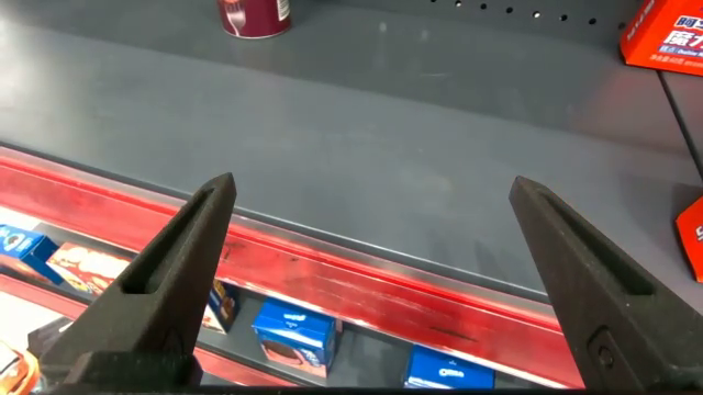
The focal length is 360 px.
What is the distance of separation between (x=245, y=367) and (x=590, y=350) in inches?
21.23

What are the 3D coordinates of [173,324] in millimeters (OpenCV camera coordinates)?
(-38, 27, 77)

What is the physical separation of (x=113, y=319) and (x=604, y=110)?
1.021 feet

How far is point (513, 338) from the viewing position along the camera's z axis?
18.4cm

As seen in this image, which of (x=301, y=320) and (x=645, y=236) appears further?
(x=301, y=320)

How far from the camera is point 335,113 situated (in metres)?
0.263

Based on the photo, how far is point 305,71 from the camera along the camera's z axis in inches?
11.64

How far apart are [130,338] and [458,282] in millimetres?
147

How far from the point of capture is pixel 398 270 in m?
0.184

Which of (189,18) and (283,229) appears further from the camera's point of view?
(189,18)

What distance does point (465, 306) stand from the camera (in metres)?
0.183

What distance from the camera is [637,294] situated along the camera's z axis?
3.12 inches

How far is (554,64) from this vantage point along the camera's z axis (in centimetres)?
29.9

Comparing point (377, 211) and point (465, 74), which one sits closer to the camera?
point (377, 211)

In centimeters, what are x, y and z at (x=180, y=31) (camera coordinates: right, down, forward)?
(-15.8, -15.6, 34.0)

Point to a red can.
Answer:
(256, 13)

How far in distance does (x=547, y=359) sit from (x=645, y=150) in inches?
6.06

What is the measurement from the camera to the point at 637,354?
6.9 cm
